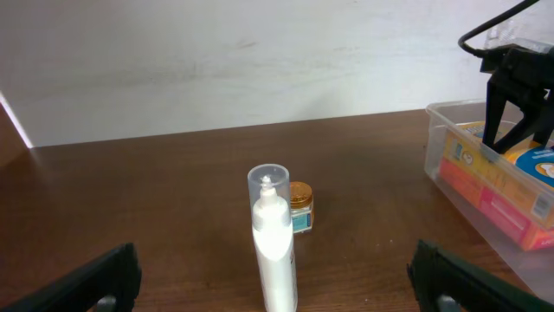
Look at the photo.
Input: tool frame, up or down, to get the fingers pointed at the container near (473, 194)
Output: Down.
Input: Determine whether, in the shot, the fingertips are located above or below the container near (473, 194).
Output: Below.
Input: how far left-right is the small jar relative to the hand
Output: Right by 2.6 cm.
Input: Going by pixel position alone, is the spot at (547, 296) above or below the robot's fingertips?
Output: Below.
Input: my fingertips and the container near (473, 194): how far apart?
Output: Approx. 31.4 cm.
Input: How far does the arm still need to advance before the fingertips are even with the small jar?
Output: Approx. 19.8 cm.
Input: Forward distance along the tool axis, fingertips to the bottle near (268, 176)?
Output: Approx. 9.6 cm.
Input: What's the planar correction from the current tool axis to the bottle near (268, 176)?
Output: Left by 0.5 cm, down by 2.4 cm.
